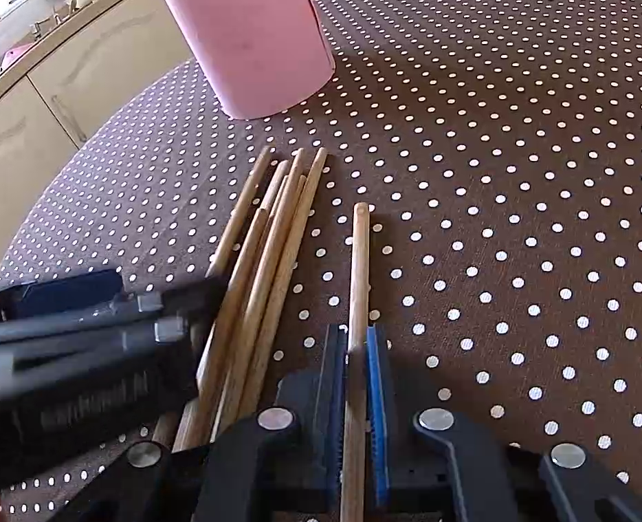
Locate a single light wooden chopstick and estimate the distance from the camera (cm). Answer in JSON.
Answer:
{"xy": [358, 275], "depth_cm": 14.6}

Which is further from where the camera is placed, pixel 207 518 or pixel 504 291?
pixel 504 291

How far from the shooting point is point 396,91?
0.216m

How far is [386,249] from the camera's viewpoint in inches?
6.11

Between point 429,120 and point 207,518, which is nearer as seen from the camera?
point 207,518

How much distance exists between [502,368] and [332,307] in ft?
0.204

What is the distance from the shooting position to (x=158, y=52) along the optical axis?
0.944m

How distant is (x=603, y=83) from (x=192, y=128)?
0.842 ft

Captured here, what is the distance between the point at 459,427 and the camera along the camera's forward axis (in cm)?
7.6

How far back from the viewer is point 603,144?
14.6cm

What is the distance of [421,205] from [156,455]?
0.130 meters

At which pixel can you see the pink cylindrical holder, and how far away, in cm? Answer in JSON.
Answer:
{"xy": [248, 25], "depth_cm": 20.2}

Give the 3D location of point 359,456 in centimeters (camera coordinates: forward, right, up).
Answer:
(11.3, 1.0, -5.6)

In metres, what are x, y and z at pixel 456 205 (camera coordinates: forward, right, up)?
(0.156, 0.052, 0.021)

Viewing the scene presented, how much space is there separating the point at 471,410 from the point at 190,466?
0.077 m

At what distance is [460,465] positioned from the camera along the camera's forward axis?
6.5 centimetres

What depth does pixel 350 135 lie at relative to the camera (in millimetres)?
206

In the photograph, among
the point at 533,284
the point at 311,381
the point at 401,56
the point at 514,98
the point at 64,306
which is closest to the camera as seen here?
the point at 311,381

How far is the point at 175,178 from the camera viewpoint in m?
0.240
